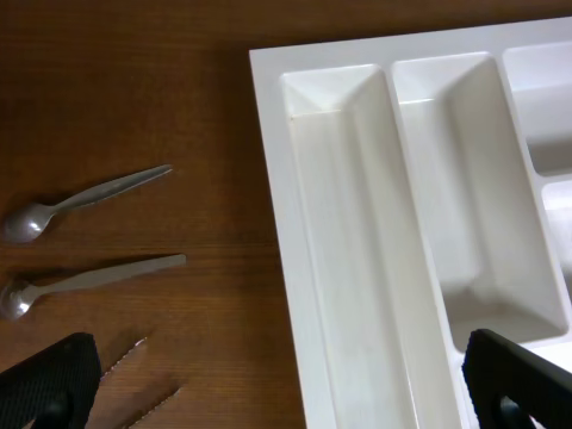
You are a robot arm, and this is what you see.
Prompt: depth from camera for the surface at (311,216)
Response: 11.6 inches.

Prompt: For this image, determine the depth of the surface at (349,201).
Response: 11.7 inches.

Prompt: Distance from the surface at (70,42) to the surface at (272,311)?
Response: 10.7 inches.

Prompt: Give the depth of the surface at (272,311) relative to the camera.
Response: 11.0 inches.

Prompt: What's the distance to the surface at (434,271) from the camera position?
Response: 9.6 inches.

